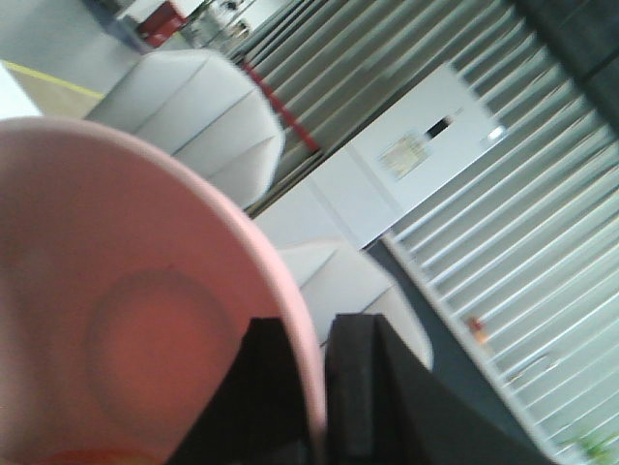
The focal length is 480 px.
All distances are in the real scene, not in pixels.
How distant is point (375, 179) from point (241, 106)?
167.3 centimetres

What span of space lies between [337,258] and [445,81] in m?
2.26

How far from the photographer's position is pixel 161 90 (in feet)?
4.38

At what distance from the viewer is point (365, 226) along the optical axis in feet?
9.89

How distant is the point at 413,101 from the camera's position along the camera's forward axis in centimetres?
296.5

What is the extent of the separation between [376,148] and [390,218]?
17.64 inches

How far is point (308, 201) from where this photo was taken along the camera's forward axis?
308.5 centimetres

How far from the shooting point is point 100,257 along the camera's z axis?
0.15 meters

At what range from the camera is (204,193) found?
9.9 centimetres

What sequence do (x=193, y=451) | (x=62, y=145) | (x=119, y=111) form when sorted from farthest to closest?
(x=119, y=111), (x=62, y=145), (x=193, y=451)

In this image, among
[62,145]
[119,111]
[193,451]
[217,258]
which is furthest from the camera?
[119,111]

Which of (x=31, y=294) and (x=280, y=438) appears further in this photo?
(x=31, y=294)

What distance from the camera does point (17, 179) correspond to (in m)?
0.12

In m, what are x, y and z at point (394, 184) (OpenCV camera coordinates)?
(0.547, -0.229, 2.985)

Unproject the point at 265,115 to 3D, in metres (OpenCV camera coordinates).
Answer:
(-0.130, -0.329, 1.491)

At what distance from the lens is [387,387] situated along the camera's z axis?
0.285ft

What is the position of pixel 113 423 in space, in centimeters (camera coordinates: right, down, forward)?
(-6.2, 6.5, 15.4)

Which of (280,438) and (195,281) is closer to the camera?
(280,438)

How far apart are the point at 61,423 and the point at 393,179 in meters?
2.92

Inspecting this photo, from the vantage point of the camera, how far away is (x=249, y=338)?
10.1cm

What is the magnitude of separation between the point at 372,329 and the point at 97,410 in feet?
0.34

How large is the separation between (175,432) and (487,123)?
3.04m

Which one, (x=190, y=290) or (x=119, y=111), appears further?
(x=119, y=111)
